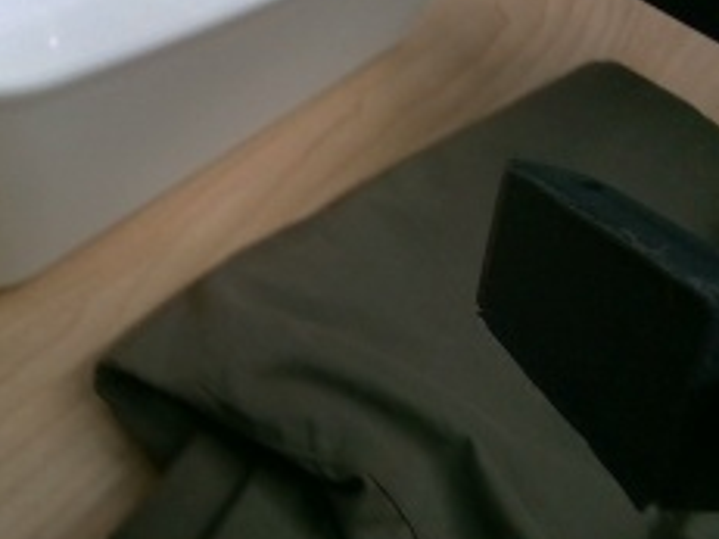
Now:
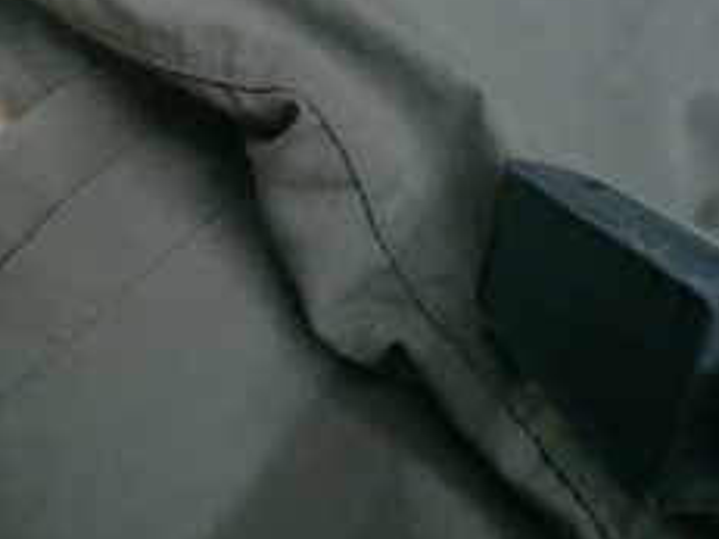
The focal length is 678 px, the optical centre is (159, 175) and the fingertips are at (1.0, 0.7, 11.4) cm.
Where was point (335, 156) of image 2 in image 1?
[389, 505]
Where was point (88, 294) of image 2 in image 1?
out of view
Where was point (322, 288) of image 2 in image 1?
out of view
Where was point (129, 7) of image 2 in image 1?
[240, 408]
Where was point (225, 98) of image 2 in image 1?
[312, 467]
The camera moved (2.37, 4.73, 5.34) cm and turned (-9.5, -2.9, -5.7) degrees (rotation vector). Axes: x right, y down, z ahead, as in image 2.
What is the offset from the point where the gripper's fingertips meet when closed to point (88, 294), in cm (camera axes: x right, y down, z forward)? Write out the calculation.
Same point in image 1: out of view, so can't triangulate
Estimated depth: about 9.7 cm
Right of the camera = (x - centre x) * depth / focal length = (88 - 159) * 9.7 / 678 = -1.0 cm
Down from the camera = (y - centre y) * depth / focal length = (294 - 175) * 9.7 / 678 = 1.7 cm
From the fingertips = (right, down, depth) - fingertips = (-1.0, 1.7, 9.7) - (1.0, 0.7, 11.4) = (-2.0, 1.0, -1.7) cm
Would the fingertips close on that exact spot? yes
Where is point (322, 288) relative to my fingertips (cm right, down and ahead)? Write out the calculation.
Same point in image 1: out of view, so can't triangulate
Estimated depth: about 9.6 cm
Right of the camera = (x - centre x) * depth / focal length = (322 - 159) * 9.6 / 678 = 2.3 cm
Down from the camera = (y - centre y) * depth / focal length = (288 - 175) * 9.6 / 678 = 1.6 cm
From the fingertips = (right, down, depth) - fingertips = (2.3, 1.6, 9.6) - (1.0, 0.7, 11.4) = (1.3, 0.9, -1.8) cm
Would the fingertips close on that exact spot? yes
